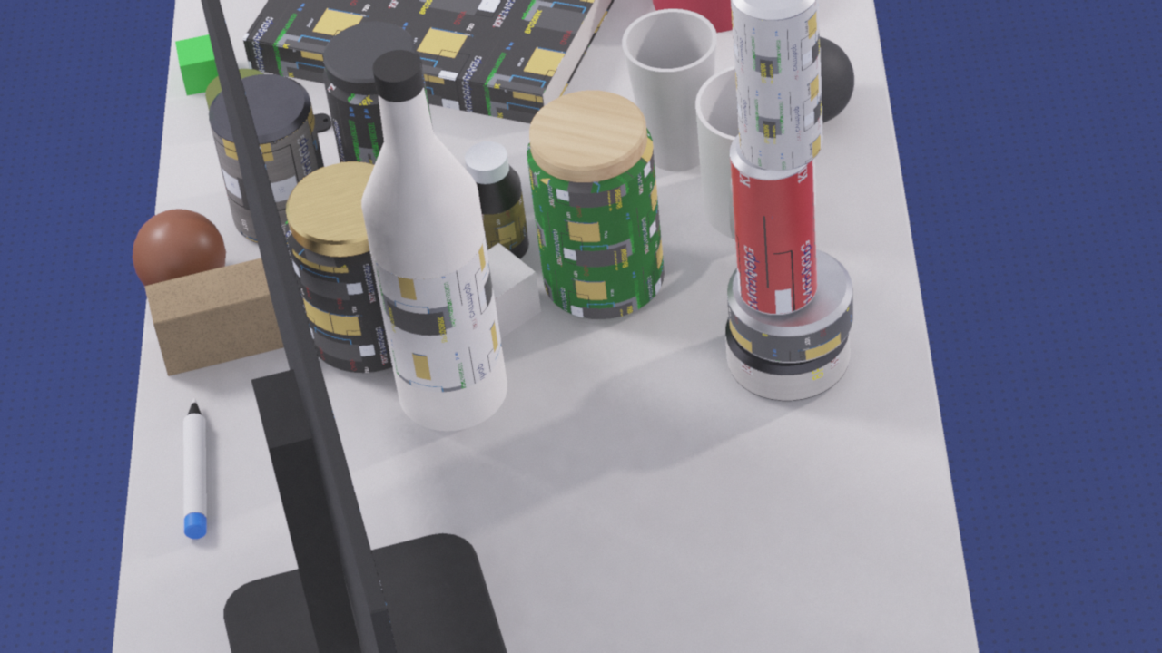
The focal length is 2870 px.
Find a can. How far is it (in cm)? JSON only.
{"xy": [773, 235], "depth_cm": 186.1}
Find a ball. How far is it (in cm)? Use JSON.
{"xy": [177, 247], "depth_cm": 202.9}
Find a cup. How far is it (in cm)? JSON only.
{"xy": [670, 80], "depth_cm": 204.7}
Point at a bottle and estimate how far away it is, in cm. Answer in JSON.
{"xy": [498, 197], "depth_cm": 202.7}
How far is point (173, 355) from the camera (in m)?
2.01
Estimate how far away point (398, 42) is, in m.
2.02
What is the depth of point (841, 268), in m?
1.95
